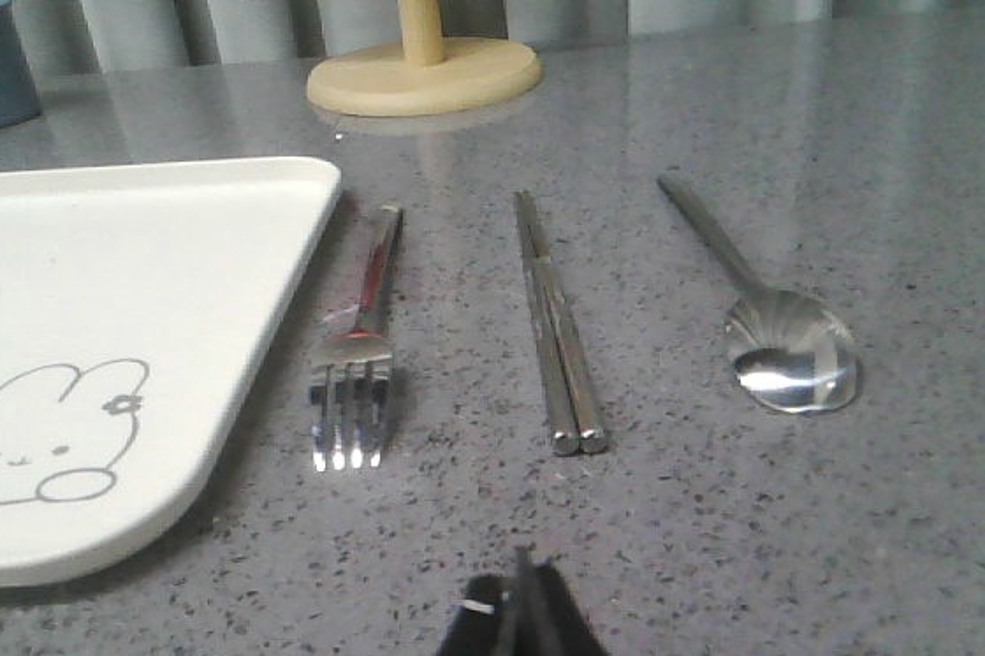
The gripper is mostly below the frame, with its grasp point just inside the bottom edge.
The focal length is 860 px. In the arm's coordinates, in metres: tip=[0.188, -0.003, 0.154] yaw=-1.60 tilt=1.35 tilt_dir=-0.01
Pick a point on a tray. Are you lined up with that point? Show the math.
Tray: at (118, 294)
Where the gripper would land, going straight down: below the picture
Error right in the picture ≈ -0.150 m
Error up in the picture ≈ 0.213 m
Picture right, in the arm's axes = (cos(yaw), sin(yaw)) = (cos(-1.60), sin(-1.60)) = (-0.029, -1.000)
Picture up, in the arm's axes = (-sin(yaw), cos(yaw)) = (1.000, -0.029)
Move = error right × picture right + error up × picture up = -0.150 × (-0.029, -1.000) + 0.213 × (1.000, -0.029) = (0.217, 0.144) m
New position = tip + move = (0.188, -0.003) + (0.217, 0.144) = (0.405, 0.141) m
Length of the move = √(0.217² + 0.144²) = 0.260 m
Lined up (within 0.02 m)? 0.260 ≥ 0.02, so no
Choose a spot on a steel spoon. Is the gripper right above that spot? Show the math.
Steel spoon: at (795, 359)
Where the gripper would land, going straight down: below the picture
Error right in the picture ≈ 0.077 m
Error up in the picture ≈ 0.136 m
Picture right, in the arm's axes = (cos(yaw), sin(yaw)) = (cos(-1.60), sin(-1.60)) = (-0.029, -1.000)
Picture up, in the arm's axes = (-sin(yaw), cos(yaw)) = (1.000, -0.029)
Move = error right × picture right + error up × picture up = 0.077 × (-0.029, -1.000) + 0.136 × (1.000, -0.029) = (0.134, -0.081) m
New position = tip + move = (0.188, -0.003) + (0.134, -0.081) = (0.322, -0.084) m
Length of the move = √(0.134² + (-0.081)²) = 0.157 m
Lined up (within 0.02 m)? 0.157 ≥ 0.02, so no
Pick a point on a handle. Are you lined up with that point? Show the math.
Handle: at (744, 280)
Where the gripper would land, going straight down: below the picture
Error right in the picture ≈ 0.075 m
Error up in the picture ≈ 0.188 m
Picture right, in the arm's axes = (cos(yaw), sin(yaw)) = (cos(-1.60), sin(-1.60)) = (-0.029, -1.000)
Picture up, in the arm's axes = (-sin(yaw), cos(yaw)) = (1.000, -0.029)
Move = error right × picture right + error up × picture up = 0.075 × (-0.029, -1.000) + 0.188 × (1.000, -0.029) = (0.186, -0.080) m
New position = tip + move = (0.188, -0.003) + (0.186, -0.080) = (0.374, -0.083) m
Length of the move = √(0.186² + (-0.080)²) = 0.202 m
Lined up (within 0.02 m)? 0.202 ≥ 0.02, so no
